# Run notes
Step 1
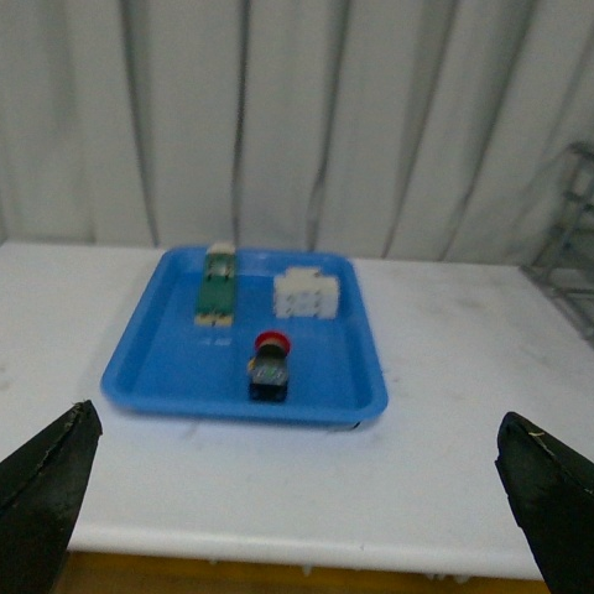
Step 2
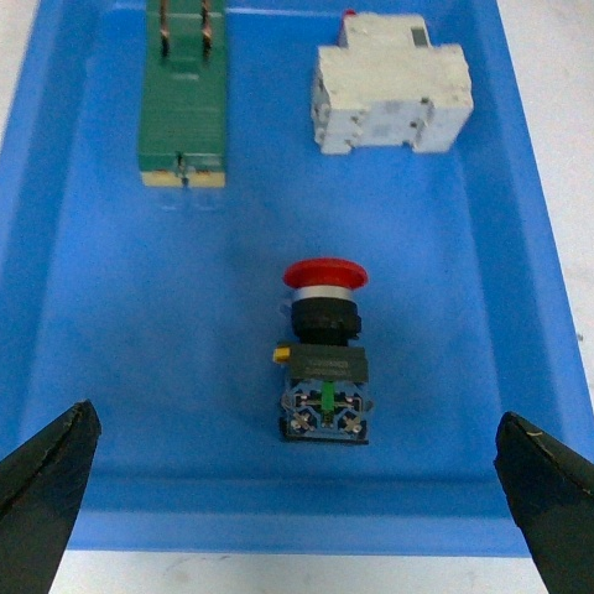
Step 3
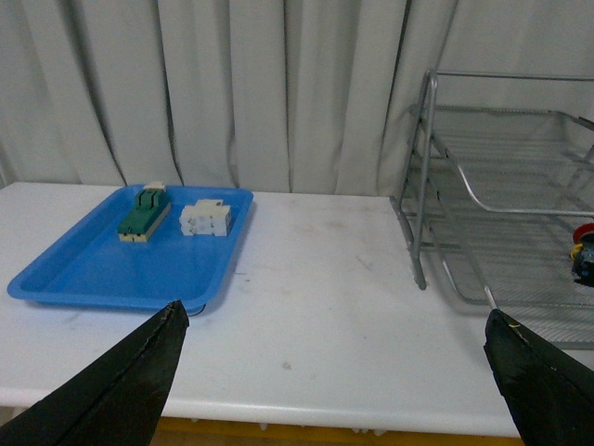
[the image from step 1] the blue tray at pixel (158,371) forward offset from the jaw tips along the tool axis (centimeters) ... 33
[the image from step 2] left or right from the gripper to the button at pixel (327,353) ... right
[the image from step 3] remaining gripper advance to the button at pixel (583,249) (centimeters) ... 23
